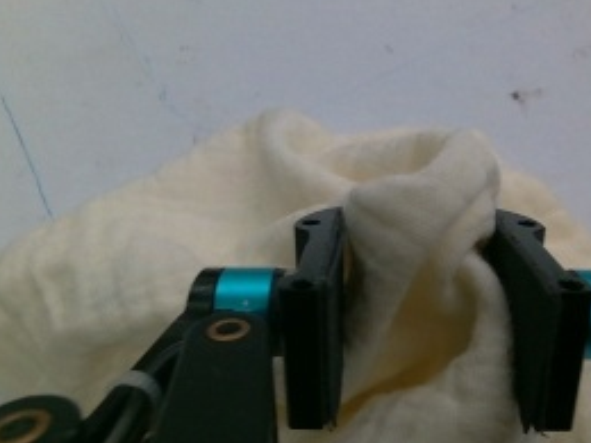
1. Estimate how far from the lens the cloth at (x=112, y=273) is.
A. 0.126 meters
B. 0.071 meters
A
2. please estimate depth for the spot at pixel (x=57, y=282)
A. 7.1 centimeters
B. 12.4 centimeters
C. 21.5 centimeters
B
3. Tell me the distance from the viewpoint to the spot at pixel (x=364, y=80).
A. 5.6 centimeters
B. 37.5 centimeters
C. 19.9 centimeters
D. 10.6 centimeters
C
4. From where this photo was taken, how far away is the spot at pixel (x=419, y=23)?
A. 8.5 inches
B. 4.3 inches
A
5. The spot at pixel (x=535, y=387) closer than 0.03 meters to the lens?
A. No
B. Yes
A
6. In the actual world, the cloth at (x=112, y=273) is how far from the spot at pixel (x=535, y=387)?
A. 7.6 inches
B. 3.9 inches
B
